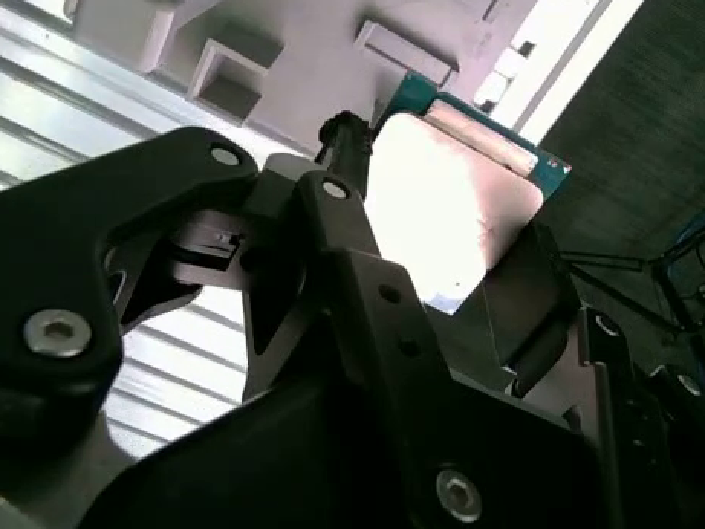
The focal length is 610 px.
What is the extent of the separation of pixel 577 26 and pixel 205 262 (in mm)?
292

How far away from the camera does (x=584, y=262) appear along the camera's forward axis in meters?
1.298

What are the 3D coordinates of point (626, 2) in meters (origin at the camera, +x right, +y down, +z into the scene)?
(0.148, -0.142, 0.309)

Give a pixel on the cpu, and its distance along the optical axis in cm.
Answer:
(450, 196), 14.4 cm

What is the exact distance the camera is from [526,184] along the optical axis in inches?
5.54

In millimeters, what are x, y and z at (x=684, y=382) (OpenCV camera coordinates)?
(62, 22, 110)

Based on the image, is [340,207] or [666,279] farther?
[666,279]

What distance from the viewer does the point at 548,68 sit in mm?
336

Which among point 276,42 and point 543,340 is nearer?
point 543,340

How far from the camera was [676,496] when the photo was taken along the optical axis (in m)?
0.080

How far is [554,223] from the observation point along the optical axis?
1.332 m

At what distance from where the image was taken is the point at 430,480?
0.065 meters

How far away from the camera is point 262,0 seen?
1.071ft

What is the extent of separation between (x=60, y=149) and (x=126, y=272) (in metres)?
0.352

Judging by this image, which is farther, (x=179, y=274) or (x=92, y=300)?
(x=179, y=274)

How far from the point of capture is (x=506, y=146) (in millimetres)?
138

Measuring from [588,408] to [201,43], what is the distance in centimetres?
31.7

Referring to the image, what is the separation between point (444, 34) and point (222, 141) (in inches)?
9.70
